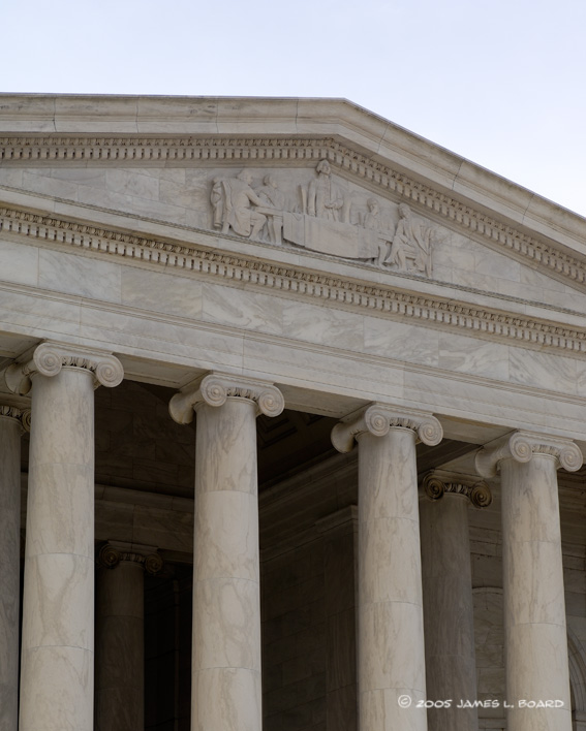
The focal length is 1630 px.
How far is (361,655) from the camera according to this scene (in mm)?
42438

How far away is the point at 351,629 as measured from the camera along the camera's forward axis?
5231 cm

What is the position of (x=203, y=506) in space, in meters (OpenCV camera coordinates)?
(-2.25, 3.53, 40.88)

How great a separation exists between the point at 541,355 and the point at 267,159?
997 centimetres

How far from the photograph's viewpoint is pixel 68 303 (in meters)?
39.9

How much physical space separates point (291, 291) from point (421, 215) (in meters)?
5.32

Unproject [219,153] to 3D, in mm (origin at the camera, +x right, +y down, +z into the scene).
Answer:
(-1936, -5604, 43094)

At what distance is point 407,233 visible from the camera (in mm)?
45531

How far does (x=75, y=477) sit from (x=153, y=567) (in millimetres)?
16088

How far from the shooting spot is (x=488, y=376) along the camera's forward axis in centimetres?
4578

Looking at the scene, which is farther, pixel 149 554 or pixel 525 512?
pixel 149 554

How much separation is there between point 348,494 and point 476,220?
1076 cm

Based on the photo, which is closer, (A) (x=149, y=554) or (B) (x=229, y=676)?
(B) (x=229, y=676)

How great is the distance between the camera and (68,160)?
40.9 metres

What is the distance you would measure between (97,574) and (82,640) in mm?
16305

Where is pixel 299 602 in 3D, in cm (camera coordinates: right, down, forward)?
(21, 801, 5512)

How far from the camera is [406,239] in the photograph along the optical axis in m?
45.5

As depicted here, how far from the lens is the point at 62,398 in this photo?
39.1 m

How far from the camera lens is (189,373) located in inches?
1635

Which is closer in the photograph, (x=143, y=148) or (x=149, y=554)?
(x=143, y=148)

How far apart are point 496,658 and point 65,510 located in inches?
890
